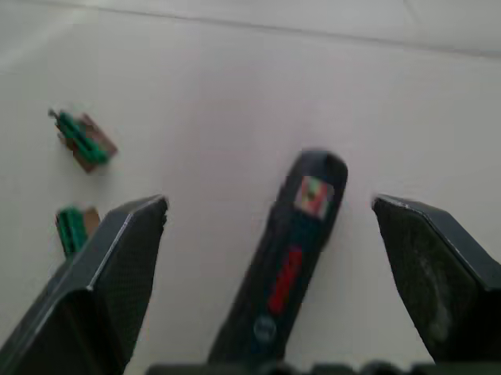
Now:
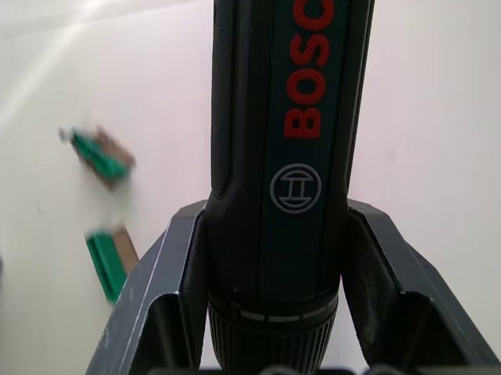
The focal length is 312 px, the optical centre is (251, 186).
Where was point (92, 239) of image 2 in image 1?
[64, 214]
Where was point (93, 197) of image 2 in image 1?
[66, 176]
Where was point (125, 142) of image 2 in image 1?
[111, 132]
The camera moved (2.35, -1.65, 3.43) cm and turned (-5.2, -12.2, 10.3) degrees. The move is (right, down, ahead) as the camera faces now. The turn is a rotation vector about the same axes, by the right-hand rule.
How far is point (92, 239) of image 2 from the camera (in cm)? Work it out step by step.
Match in image 1: (64, 214)
Lens distortion: small
Without the rotation = (64, 214) rotated by (5.2, 12.2, -10.3) degrees = (150, 208)
Shift in x = 150 - 92 = 58 px
Pixels from centre = 150 - 251 = -101 px
Depth = (focal length * move right - pixels from centre * move ahead) / shift = (312 * 2.35 - (-101) * 3.43) / 58 = (733.2 - (-346.43)) / 58 = 1079.63 / 58 = 18.6 cm
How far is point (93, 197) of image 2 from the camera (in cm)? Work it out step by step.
Match in image 1: (66, 176)
Lens distortion: small
Without the rotation = (66, 176) rotated by (5.2, 12.2, -10.3) degrees = (145, 175)
Shift in x = 145 - 93 = 52 px
Pixels from centre = 145 - 251 = -106 px
Depth = (focal length * move right - pixels from centre * move ahead) / shift = (312 * 2.35 - (-106) * 3.43) / 52 = (733.2 - (-363.58)) / 52 = 1096.78 / 52 = 21.1 cm
